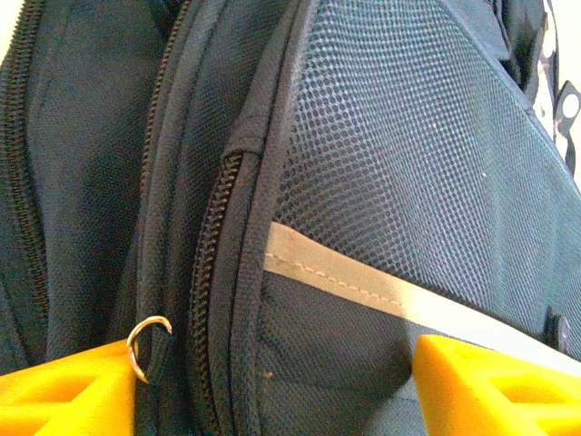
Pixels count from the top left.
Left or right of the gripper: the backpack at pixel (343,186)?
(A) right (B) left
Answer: (A) right
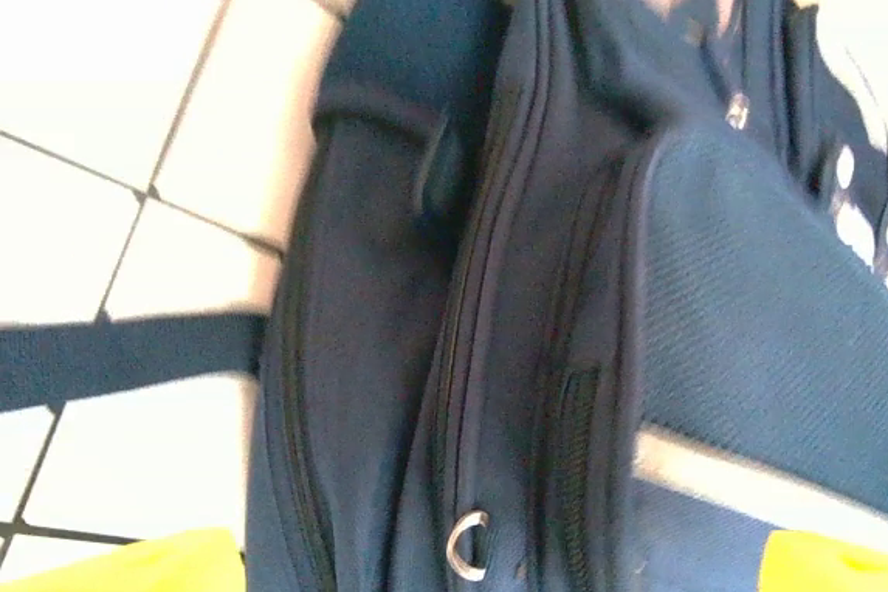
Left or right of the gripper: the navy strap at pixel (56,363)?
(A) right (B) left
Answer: (B) left
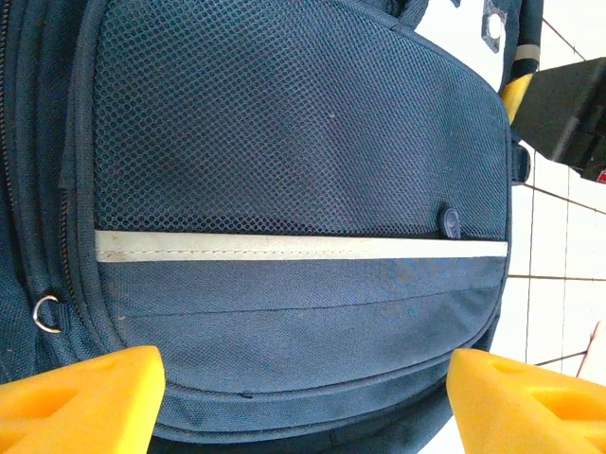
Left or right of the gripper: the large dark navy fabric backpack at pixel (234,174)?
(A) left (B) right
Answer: (A) left
